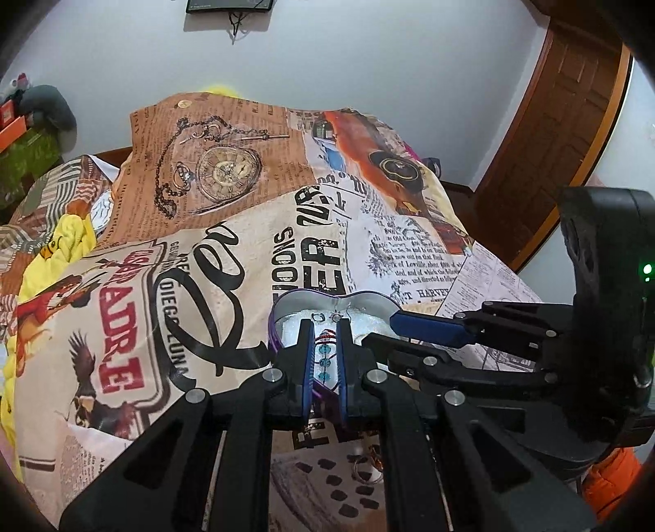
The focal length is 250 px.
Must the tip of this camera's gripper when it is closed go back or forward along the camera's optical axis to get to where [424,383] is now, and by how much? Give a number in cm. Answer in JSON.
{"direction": "back", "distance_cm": 3.6}

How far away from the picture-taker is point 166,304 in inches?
6.84

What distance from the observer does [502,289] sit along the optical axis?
274 mm

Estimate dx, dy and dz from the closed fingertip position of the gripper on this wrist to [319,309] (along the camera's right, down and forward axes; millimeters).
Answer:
(-6, 0, 57)

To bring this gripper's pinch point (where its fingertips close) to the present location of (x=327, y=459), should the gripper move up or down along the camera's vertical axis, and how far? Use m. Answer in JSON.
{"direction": "down", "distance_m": 0.084}

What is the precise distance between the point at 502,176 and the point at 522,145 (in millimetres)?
331

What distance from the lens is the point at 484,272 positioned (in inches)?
11.66

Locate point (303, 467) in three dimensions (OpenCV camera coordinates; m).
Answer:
(-0.015, 0.123, 0.113)

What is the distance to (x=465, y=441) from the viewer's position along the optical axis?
4.6 cm

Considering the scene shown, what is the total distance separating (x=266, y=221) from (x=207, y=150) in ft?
0.87

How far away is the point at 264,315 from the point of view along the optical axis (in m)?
0.20

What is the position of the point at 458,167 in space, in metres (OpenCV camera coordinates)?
(1.090, -0.796, 1.780)

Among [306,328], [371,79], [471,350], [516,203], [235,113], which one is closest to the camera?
[306,328]

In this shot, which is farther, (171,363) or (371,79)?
(371,79)

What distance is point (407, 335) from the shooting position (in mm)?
157

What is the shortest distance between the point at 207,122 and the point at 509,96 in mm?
2163

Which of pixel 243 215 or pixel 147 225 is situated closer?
pixel 243 215

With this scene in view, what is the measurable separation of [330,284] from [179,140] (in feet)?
1.34

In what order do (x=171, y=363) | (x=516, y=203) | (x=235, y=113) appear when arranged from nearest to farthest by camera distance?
(x=171, y=363) → (x=235, y=113) → (x=516, y=203)

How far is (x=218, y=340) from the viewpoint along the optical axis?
0.604 feet

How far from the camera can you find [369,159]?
1.981ft

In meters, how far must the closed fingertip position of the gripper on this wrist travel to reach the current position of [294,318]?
0.05

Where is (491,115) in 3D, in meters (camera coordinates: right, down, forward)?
(1.291, -1.164, 1.403)

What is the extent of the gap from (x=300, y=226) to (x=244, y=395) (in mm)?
209

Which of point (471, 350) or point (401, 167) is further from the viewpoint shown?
point (401, 167)

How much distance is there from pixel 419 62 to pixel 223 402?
65.64 inches

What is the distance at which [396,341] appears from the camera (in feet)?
0.43
